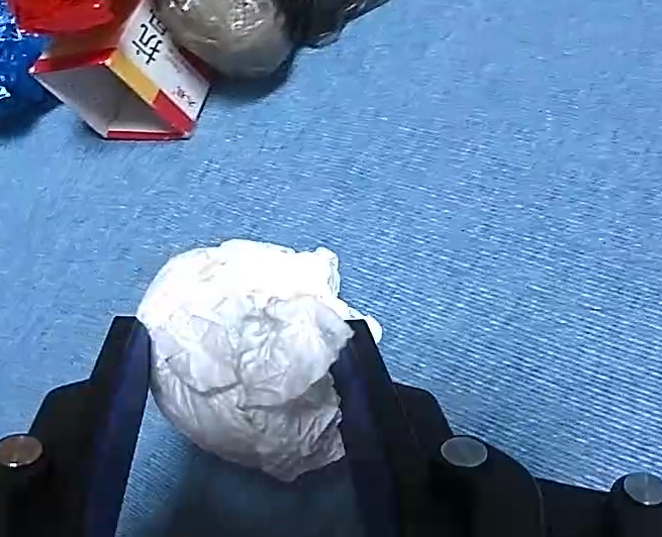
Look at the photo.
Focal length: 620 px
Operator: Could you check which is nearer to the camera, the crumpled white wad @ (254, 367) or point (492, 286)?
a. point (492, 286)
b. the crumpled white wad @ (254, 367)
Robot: b. the crumpled white wad @ (254, 367)
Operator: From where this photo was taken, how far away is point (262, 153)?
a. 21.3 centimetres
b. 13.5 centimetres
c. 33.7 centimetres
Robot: a. 21.3 centimetres
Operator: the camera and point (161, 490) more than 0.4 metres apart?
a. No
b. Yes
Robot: a. No
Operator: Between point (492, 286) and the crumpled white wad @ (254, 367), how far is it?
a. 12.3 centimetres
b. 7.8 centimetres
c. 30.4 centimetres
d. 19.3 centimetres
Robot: b. 7.8 centimetres
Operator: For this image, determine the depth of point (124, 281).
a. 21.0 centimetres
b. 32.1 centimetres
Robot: a. 21.0 centimetres
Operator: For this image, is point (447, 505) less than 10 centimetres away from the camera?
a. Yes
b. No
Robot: a. Yes
